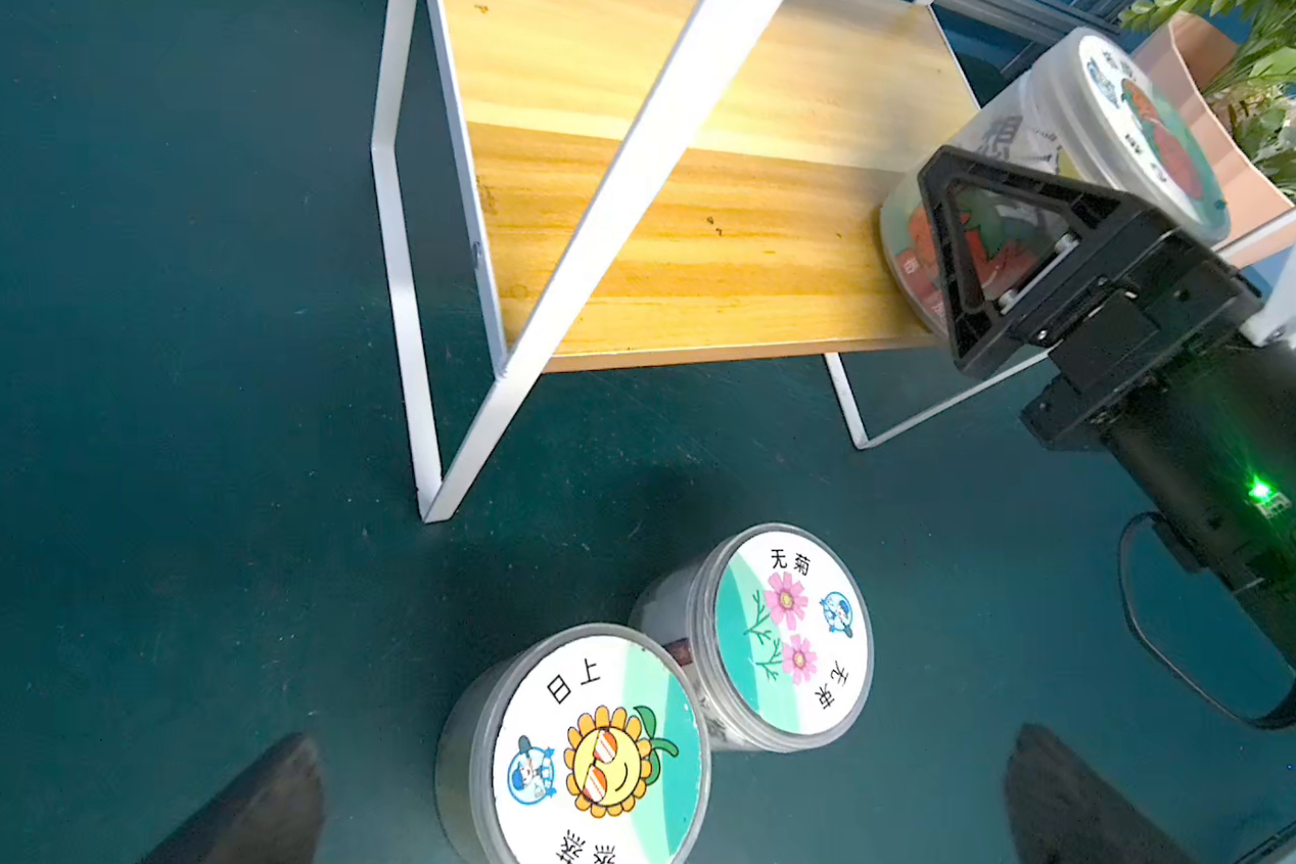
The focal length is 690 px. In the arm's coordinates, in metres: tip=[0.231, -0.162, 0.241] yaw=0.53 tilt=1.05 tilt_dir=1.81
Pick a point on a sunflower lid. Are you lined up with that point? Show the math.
Sunflower lid: pixel (599, 751)
Going straight down, the gripper lands at: (414, 741)
Error right in the picture ≈ 0.047 m
Error up in the picture ≈ -0.003 m
Picture right, in the arm's axes = (cos(yaw), sin(yaw)) = (cos(0.53), sin(0.53)) = (0.863, 0.506)
Picture up, in the arm's axes = (-sin(yaw), cos(yaw)) = (-0.506, 0.863)
Move = error right · picture right + error up · picture up = 0.047 · (0.863, 0.506) + (-0.003) · (-0.506, 0.863) = (0.042, 0.021) m
Goal = tip + move = (0.231, -0.162) + (0.042, 0.021) = (0.273, -0.141) m
Distance to move = √(0.042² + 0.021²) = 0.047 m
Lined up (within 0.02 m)? 0.047 ≥ 0.02, so no
